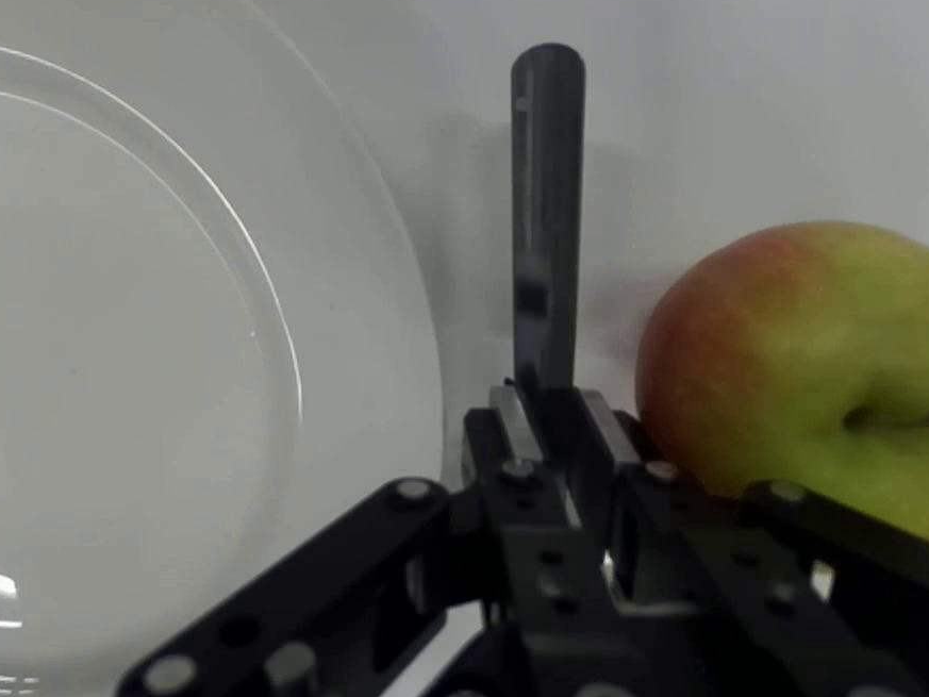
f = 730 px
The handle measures 0.015m across.
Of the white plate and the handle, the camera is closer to the handle.
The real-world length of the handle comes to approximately 0.077m.
